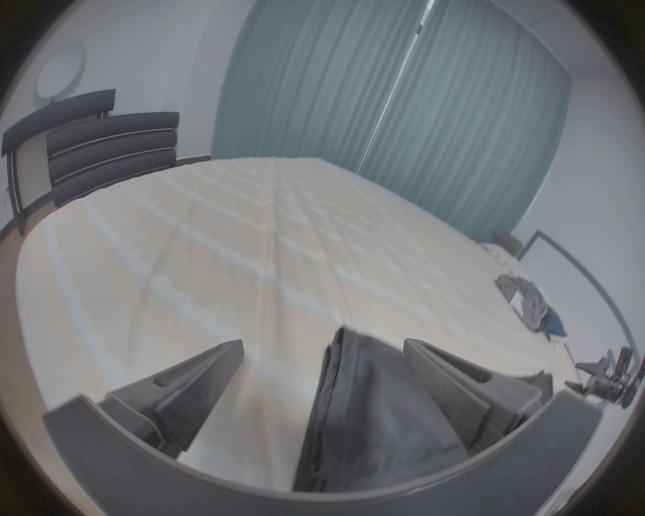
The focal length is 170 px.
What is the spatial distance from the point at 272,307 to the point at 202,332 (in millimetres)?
64

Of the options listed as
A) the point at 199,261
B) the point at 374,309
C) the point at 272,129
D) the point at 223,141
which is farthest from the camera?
the point at 223,141

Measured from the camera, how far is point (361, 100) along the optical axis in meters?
1.088

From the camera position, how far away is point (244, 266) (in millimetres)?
179

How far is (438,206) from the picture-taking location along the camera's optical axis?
4.427 feet

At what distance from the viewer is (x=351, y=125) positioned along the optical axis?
3.980ft

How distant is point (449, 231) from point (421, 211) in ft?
0.702

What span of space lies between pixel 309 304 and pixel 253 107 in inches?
77.87

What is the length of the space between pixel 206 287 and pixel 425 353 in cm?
17.5

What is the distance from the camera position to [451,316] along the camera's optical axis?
0.787 feet

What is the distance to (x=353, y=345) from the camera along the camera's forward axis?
14.8cm

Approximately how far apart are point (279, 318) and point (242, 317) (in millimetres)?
32

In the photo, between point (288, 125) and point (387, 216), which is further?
point (288, 125)

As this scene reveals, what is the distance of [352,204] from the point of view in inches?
19.24

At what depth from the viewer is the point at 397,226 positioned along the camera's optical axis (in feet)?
1.595

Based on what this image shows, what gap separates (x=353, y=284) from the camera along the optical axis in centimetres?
22.2

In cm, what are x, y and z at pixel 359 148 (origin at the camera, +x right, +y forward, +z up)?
(32.6, 128.9, 92.1)

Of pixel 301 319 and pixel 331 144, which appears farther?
pixel 331 144

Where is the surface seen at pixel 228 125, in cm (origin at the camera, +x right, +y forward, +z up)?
(-98.3, 143.4, 142.3)

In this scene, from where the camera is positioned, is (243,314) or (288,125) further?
(288,125)

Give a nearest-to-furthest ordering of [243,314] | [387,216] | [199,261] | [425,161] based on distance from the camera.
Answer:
[243,314] → [199,261] → [387,216] → [425,161]

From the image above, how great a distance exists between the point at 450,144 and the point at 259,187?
5.289 ft

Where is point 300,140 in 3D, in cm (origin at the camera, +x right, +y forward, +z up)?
(-18.0, 136.8, 104.9)
